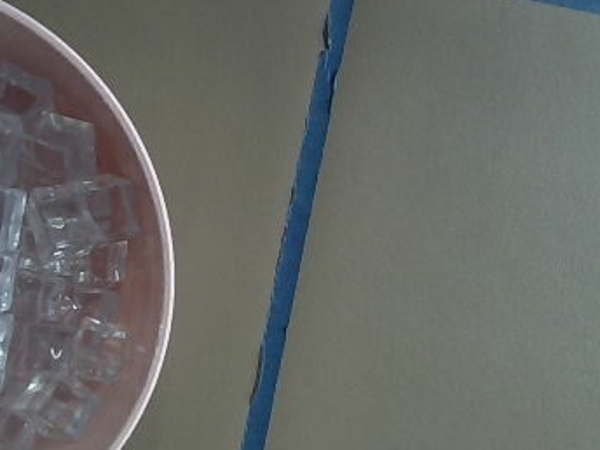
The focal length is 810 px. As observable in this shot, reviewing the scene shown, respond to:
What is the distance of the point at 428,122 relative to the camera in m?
0.366

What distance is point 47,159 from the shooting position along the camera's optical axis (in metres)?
0.307

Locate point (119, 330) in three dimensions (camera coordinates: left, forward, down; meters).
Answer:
(0.071, 0.313, 0.042)

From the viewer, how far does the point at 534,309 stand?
0.373 metres

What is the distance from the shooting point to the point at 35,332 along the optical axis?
1.021ft

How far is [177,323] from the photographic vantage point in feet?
1.180

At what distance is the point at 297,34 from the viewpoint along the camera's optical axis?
0.360 metres

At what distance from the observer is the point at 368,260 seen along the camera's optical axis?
36.6 cm

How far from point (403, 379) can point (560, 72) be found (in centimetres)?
15.5

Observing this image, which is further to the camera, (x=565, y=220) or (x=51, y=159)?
(x=565, y=220)

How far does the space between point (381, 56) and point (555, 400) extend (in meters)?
0.175

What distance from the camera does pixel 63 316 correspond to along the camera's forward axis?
1.030ft

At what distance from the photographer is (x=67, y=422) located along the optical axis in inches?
12.21

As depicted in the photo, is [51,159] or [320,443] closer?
[51,159]

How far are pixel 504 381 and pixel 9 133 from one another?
24.1 cm

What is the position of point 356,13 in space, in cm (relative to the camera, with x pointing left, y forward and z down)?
(-2.5, 36.2, -9.4)

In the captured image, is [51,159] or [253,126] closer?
[51,159]

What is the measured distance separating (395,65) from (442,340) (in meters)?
0.126

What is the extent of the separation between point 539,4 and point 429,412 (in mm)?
190

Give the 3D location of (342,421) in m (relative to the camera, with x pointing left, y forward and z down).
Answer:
(-0.019, 0.368, 0.090)

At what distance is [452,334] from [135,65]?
0.613 feet
